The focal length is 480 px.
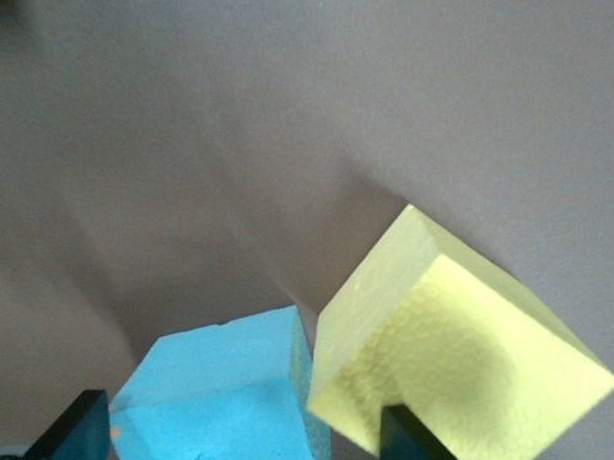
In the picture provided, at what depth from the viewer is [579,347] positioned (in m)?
0.14

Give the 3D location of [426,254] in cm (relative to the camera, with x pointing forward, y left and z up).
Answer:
(13.5, -3.3, -0.7)

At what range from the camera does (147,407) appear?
0.470 feet

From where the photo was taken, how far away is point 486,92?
0.18 metres

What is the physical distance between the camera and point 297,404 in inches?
5.62

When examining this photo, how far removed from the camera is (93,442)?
134 millimetres

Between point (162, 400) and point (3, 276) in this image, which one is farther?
point (3, 276)

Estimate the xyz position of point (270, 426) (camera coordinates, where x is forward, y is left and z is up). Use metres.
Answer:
(0.143, 0.011, -0.060)

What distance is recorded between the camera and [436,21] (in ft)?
0.57

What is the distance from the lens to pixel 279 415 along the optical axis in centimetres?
14.2

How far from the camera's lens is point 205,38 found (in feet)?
0.58

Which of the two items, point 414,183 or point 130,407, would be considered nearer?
point 130,407

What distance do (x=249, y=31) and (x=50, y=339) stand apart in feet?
0.51

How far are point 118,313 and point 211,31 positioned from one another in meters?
0.12

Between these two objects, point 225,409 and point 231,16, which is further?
point 231,16

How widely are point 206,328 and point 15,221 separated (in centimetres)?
9.3
